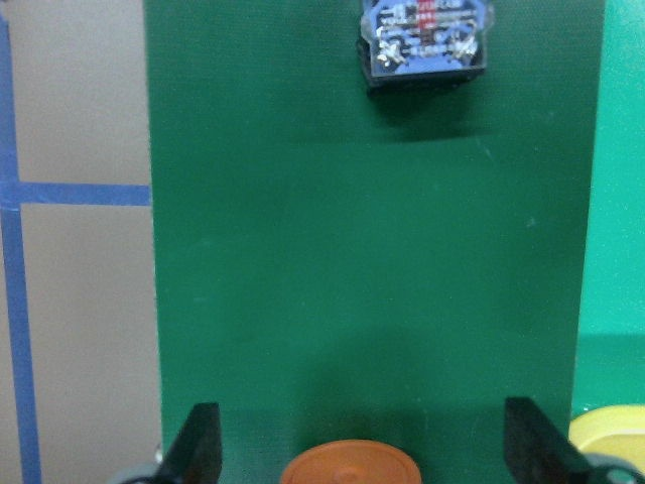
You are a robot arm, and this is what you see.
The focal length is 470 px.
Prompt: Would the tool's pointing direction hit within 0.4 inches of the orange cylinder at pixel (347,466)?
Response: No

